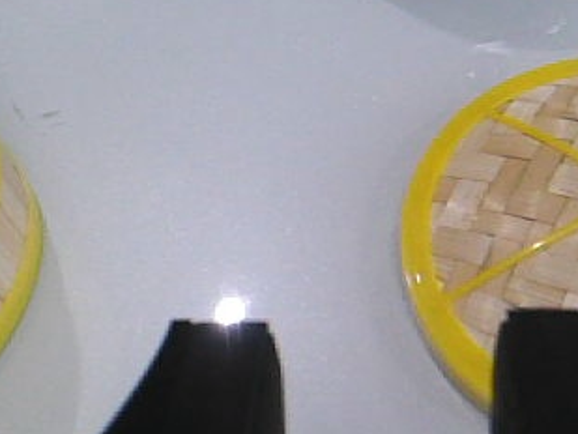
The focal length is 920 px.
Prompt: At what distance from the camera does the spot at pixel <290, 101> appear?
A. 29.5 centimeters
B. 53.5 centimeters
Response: B.

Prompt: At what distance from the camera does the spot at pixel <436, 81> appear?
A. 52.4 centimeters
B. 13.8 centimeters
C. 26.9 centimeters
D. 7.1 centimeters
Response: A.

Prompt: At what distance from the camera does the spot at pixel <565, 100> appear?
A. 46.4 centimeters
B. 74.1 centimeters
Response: A.

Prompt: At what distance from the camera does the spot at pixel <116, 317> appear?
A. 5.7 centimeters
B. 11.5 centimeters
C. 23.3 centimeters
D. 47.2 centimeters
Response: D.

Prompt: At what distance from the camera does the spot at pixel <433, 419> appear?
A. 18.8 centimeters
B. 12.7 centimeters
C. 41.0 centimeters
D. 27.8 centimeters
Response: C.

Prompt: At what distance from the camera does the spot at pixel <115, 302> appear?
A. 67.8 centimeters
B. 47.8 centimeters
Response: B.

